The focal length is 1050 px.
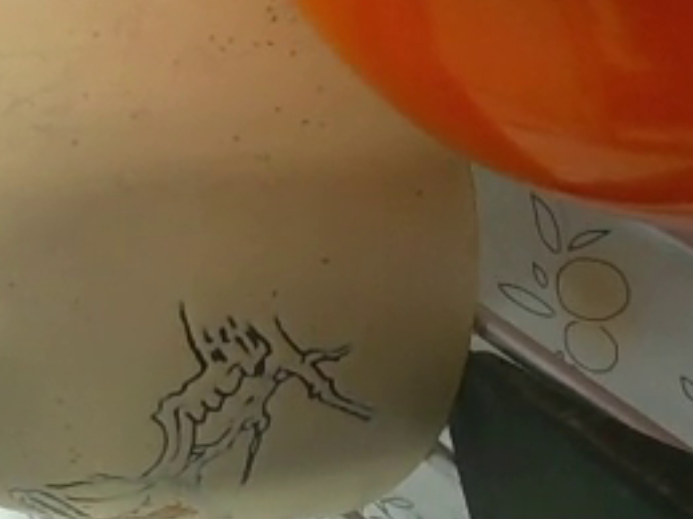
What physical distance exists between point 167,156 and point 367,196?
2.3 cm

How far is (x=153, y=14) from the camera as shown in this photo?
112 mm

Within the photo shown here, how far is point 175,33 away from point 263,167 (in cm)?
1.7

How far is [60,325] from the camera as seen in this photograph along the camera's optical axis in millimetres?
111

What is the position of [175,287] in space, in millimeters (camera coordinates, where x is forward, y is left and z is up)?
(112, 18, -3)

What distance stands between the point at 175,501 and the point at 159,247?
0.033m

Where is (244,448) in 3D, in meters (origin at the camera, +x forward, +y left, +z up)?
(0.121, 0.012, -0.022)

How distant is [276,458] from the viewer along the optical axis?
0.405 feet

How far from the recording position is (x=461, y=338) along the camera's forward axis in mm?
131

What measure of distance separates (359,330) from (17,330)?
3.8 centimetres

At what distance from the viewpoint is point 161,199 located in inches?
4.34

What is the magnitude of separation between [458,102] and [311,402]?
4.3 centimetres

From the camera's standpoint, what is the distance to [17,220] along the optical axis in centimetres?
10.9

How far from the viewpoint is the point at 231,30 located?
0.371 feet

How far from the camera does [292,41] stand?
4.50 inches

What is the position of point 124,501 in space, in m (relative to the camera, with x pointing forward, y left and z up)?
(0.122, 0.026, -0.029)

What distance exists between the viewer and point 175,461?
119mm

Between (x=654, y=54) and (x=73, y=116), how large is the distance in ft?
0.195
